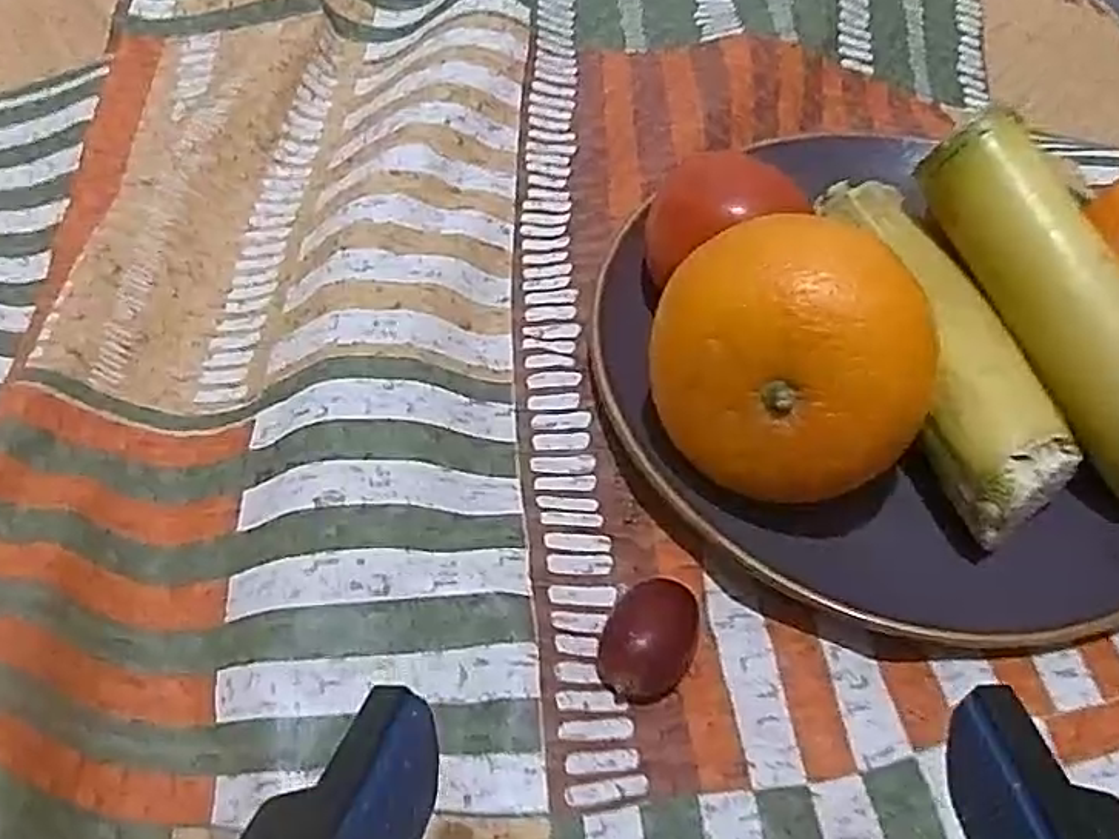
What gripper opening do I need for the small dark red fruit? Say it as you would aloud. Two centimetres
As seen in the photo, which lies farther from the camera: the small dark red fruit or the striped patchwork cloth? The striped patchwork cloth
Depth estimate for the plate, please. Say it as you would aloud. Twenty-three centimetres
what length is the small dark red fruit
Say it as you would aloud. Three centimetres
